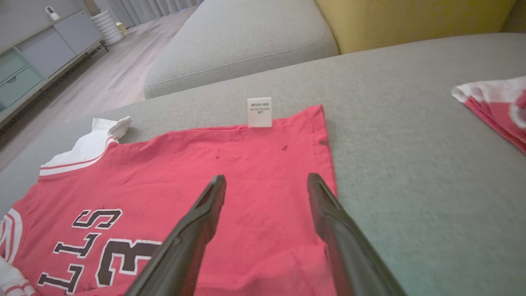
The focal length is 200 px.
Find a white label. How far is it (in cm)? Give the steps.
Location: (260, 112)
Endpoints: (259, 97), (260, 127)
Size in the image = √((260 − 259)² + (127 − 97)²) = 30 px
Real size ≈ 3.1 cm
Distance = focal length × real size ÷ size in the image = 200 × 3.1 ÷ 30 = 20.7 cm
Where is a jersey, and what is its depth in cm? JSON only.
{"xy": [254, 181], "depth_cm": 18.9}
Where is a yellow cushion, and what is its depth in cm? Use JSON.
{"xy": [411, 21], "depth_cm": 36.9}
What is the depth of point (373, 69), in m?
0.272
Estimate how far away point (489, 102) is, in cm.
17.4
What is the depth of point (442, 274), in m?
0.124
